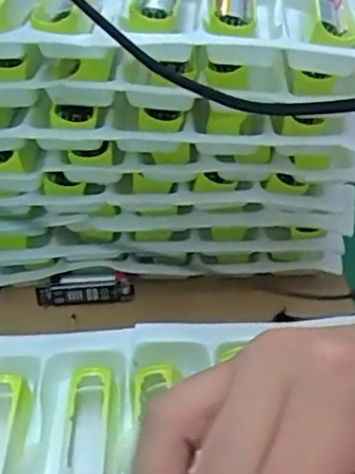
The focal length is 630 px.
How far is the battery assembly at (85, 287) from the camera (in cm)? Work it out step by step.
Opposite edges: (35, 291), (134, 286)
Actual size ≈ 7.0 cm
Size in the image = √((134 − 35)² + (291 − 286)²) = 99 px
Distance = focal length × actual size ÷ size in the image = 630 × 7.0 ÷ 99 = 44.5 cm
